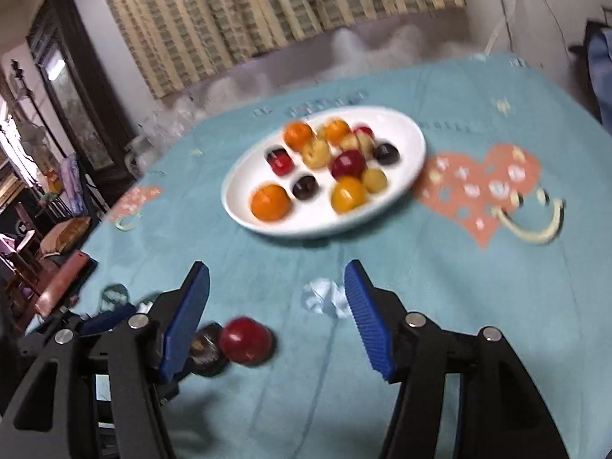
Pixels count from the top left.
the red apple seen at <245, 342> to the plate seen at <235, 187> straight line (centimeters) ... 22.9
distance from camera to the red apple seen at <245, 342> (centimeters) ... 18.1
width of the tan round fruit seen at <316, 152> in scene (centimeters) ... 3.7
